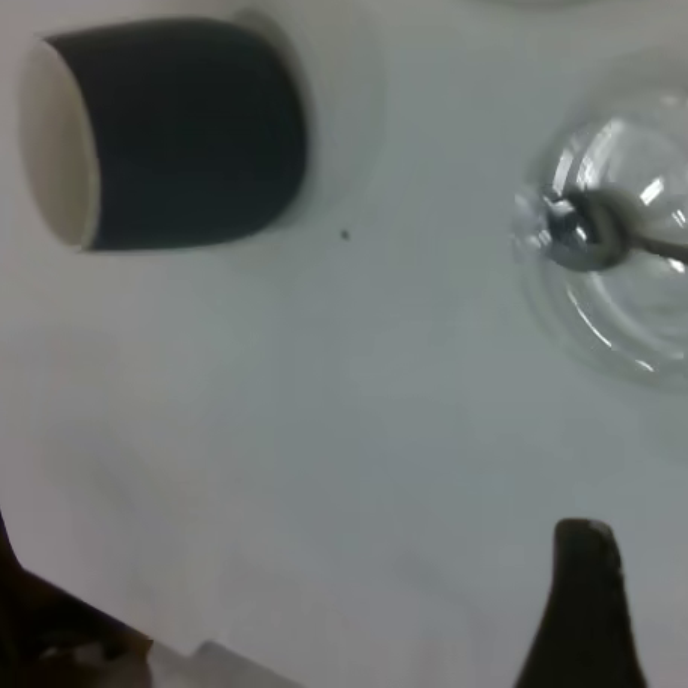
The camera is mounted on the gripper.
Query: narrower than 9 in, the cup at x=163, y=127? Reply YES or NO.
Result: YES
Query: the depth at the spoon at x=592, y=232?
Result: 11.1 in, roughly.
